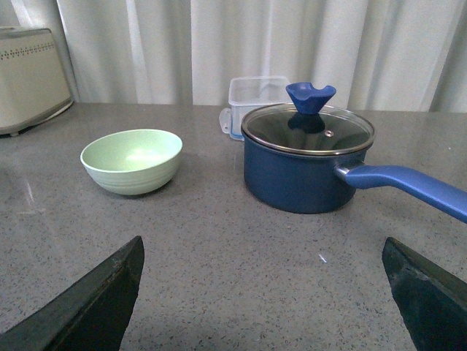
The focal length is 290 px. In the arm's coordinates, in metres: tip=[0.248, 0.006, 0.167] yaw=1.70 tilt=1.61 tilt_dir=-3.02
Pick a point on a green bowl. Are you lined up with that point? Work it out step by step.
Green bowl: at (130, 162)
Where the gripper would land, going straight down: below the picture
Offset right in the picture ≈ -0.170 m
Offset up in the picture ≈ 0.329 m
Picture right, in the arm's axes = (cos(yaw), sin(yaw)) = (cos(1.70), sin(1.70)) = (-0.129, 0.992)
Picture up, in the arm's axes = (-sin(yaw), cos(yaw)) = (-0.992, -0.129)
Move = offset right × picture right + offset up × picture up = -0.170 × (-0.129, 0.992) + 0.329 × (-0.992, -0.129) = (-0.304, -0.211) m
Goal = tip + move = (0.248, 0.006) + (-0.304, -0.211) = (-0.056, -0.205) m
Distance to move = √((-0.304)² + (-0.211)²) = 0.370 m
Lined up (within 0.02 m)? 0.370 ≥ 0.02, so no
